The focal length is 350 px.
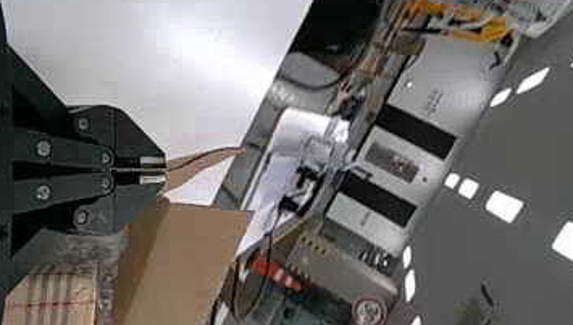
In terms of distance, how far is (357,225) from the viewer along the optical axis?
9661mm

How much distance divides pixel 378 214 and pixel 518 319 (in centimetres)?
668.4

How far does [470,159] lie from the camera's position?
26.158ft

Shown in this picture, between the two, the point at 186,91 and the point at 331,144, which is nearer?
the point at 186,91

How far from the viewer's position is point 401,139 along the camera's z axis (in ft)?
31.358

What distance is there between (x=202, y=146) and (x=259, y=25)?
6.82 inches

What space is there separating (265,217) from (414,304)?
231.16 inches

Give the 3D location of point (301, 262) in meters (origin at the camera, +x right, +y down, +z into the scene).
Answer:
(0.357, 2.408, 8.331)

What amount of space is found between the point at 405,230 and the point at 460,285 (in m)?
4.876

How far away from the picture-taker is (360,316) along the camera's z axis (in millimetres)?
4714

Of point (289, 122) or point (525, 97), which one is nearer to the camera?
point (289, 122)

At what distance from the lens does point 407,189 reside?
947.9 cm

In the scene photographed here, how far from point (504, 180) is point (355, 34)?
17.048ft

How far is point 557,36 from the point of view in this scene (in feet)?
20.990

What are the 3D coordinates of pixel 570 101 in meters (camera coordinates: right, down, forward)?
(3.745, -0.812, 4.382)

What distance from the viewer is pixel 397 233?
370.91 inches

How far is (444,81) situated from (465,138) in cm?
163.4

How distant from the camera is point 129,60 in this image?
0.302m

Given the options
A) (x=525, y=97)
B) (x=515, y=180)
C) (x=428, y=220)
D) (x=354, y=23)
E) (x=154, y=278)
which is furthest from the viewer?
(x=428, y=220)

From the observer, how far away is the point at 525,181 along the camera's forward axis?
443.5cm

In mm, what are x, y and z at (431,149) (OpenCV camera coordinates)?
(3985, -353, 9367)

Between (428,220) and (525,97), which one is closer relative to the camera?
(525,97)

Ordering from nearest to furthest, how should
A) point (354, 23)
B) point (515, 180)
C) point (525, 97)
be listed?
point (354, 23) → point (515, 180) → point (525, 97)
